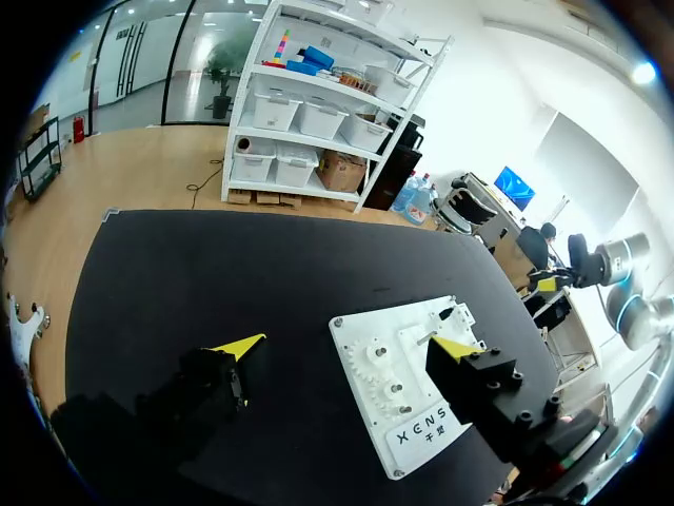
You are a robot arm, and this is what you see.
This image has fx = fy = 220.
> By what amount is the spot at pixel column 251, row 216 deeper than the spot at pixel column 277, row 438?
approximately 20.2 cm
> By what amount is the spot at pixel column 256, row 179 deeper than the spot at pixel column 496, row 287?
approximately 70.0 cm
> By what amount is the spot at pixel column 225, row 188 deeper than the board at column 363, row 337?
approximately 95.9 cm
> Tell me the distance from the viewpoint to the spot at pixel column 448, row 130.
approximately 200.4 cm
> Report the depth value at the spot at pixel column 428, row 211.
approximately 190.8 cm
> Find the distance between the board at column 363, row 337 and the spot at pixel column 496, row 287.
approximately 58.3 cm
